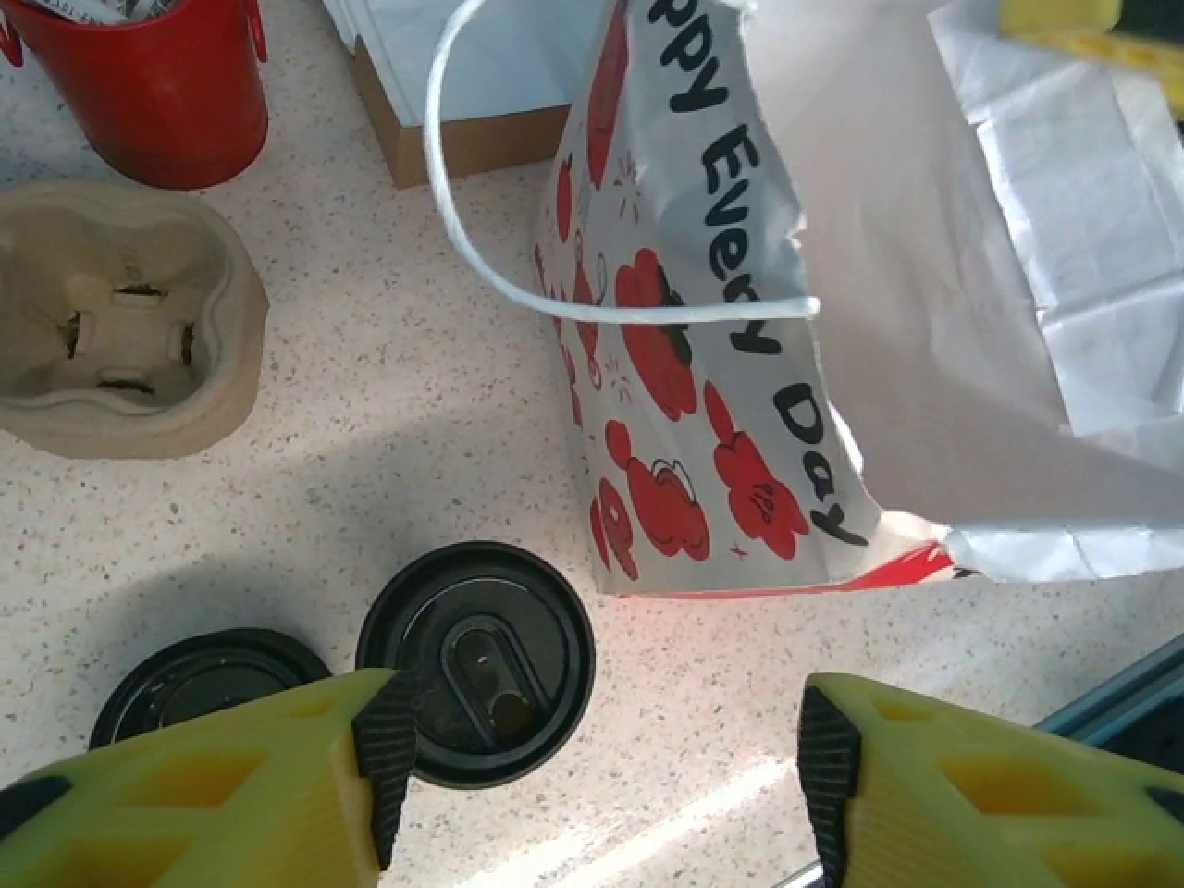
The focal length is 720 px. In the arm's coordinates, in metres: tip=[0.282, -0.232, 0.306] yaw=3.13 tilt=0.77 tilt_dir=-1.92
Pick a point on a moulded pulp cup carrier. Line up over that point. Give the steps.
Moulded pulp cup carrier: pixel (121, 343)
Spot straight below the gripper: (452, 653)
Error right in the image ~ -0.145 m
Error up in the image ~ 0.129 m
Image right, in the arm's axes = (cos(yaw), sin(yaw)) = (cos(3.13), sin(3.13)) = (-1.000, 0.012)
Image up, in the arm's axes = (-sin(yaw), cos(yaw)) = (-0.012, -1.000)
Move = error right * image right + error up * image up = -0.145 * (-1.000, 0.012) + 0.129 * (-0.012, -1.000) = (0.143, -0.131) m
New position = tip + move = (0.282, -0.232) + (0.143, -0.131) = (0.425, -0.363) m
Length of the move = sqrt(0.143**2 + (-0.131)**2) = 0.194 m
Lined up to begin with (within 0.02 m)? 0.194 >= 0.02, so no
